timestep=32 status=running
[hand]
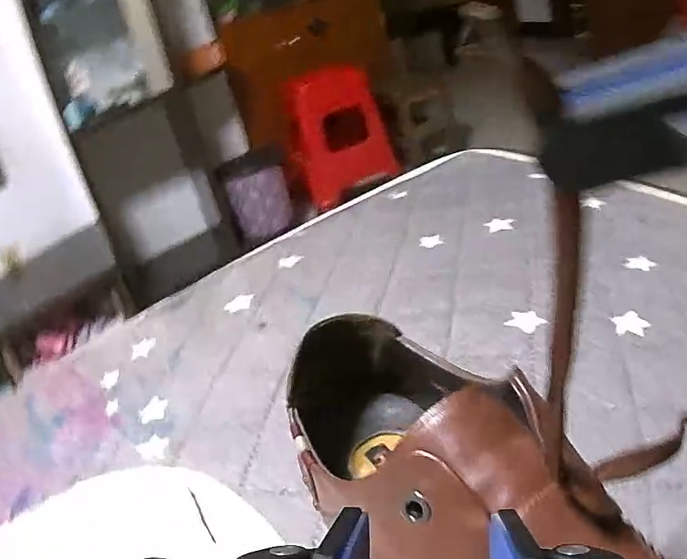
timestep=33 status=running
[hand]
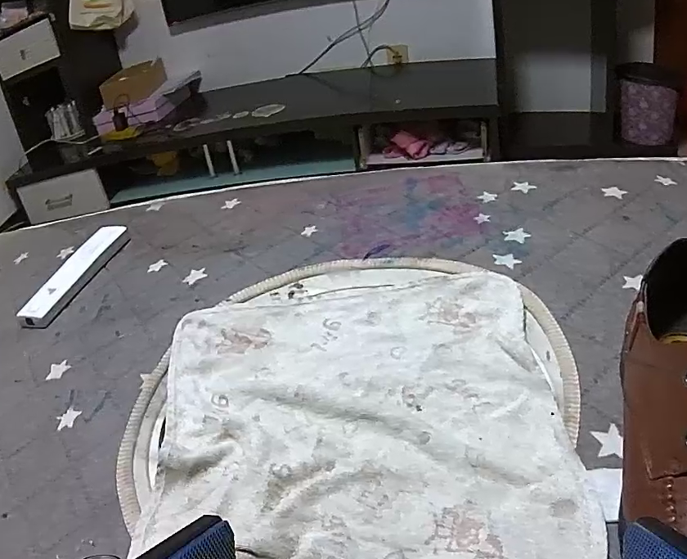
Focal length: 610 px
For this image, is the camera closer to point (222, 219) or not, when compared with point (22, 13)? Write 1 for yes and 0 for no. 1
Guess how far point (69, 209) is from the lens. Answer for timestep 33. 2.26 m
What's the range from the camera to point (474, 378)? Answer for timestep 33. 0.38 m
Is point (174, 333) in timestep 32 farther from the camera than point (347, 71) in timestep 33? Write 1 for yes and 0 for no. 0
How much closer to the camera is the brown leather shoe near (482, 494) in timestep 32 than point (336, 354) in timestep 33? 0.25 m
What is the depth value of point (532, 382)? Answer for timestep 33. 0.37 m
